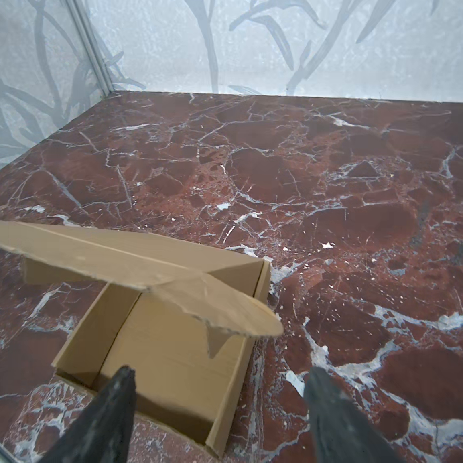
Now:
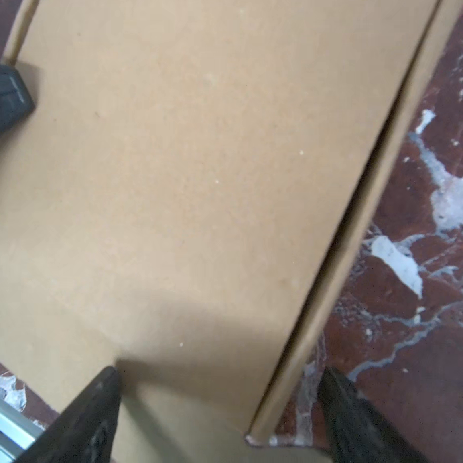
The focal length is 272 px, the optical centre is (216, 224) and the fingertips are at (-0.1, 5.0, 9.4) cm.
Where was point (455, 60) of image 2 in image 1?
[315, 300]
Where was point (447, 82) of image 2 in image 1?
[313, 307]
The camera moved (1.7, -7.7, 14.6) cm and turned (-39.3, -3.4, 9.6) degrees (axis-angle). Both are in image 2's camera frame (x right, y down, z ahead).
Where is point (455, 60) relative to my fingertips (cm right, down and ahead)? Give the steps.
Match in image 1: (315, 300)
Lens distortion: small
Without the rotation = (315, 300) rotated by (39.3, 3.4, -9.6) degrees = (338, 83)
Disparity in x = 338 - 455 = -117 px
Pixels from centre = 338 - 216 = 122 px
Depth = (focal length * move right - pixels from centre * move ahead) / disparity = (272 * 1.7 - 122 * 14.6) / (-117) = (462.4 - 1781.2) / (-117) = -1318.8 / (-117) = 11.3 cm
Right of the camera ≈ 10.0 cm
Down from the camera ≈ -6.4 cm
From the fingertips = (right, down, depth) - fingertips = (10.0, -6.4, 11.3) - (-0.1, 5.0, 9.4) = (10.1, -11.4, 1.9) cm
Between the fingers? no
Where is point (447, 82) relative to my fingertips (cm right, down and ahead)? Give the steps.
Match in image 1: (313, 307)
Lens distortion: small
Without the rotation = (313, 307) rotated by (39.3, 3.4, -9.6) degrees = (335, 91)
Disparity in x = 335 - 447 = -112 px
Pixels from centre = 335 - 216 = 119 px
Depth = (focal length * move right - pixels from centre * move ahead) / disparity = (272 * 1.7 - 119 * 14.6) / (-112) = (462.4 - 1737.4) / (-112) = -1275 / (-112) = 11.4 cm
Right of the camera ≈ 9.7 cm
Down from the camera ≈ -5.6 cm
From the fingertips = (right, down, depth) - fingertips = (9.7, -5.6, 11.4) - (-0.1, 5.0, 9.4) = (9.8, -10.6, 2.0) cm
Between the fingers? no
